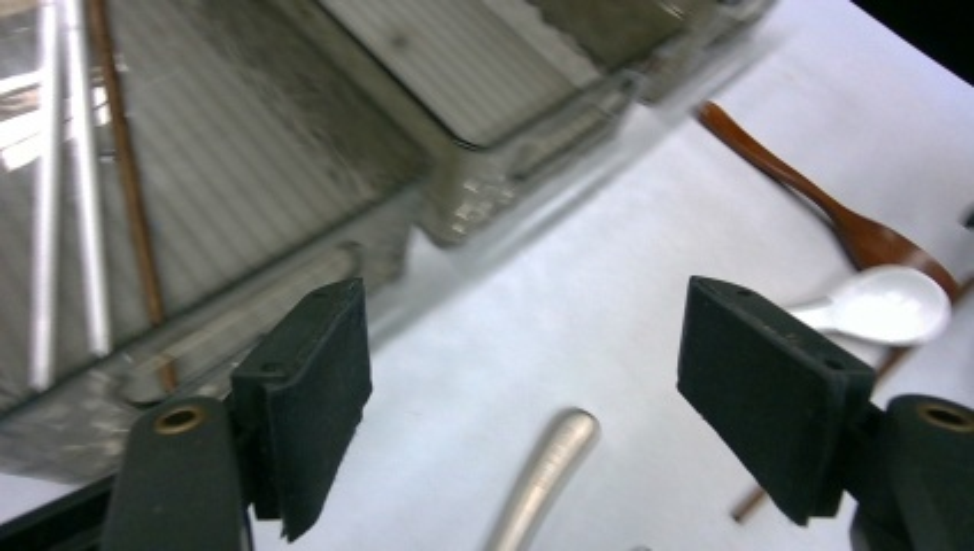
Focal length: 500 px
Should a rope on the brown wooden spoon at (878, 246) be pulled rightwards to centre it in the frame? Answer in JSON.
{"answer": "no"}

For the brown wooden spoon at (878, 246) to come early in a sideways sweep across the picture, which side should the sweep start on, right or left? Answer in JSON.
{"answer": "right"}

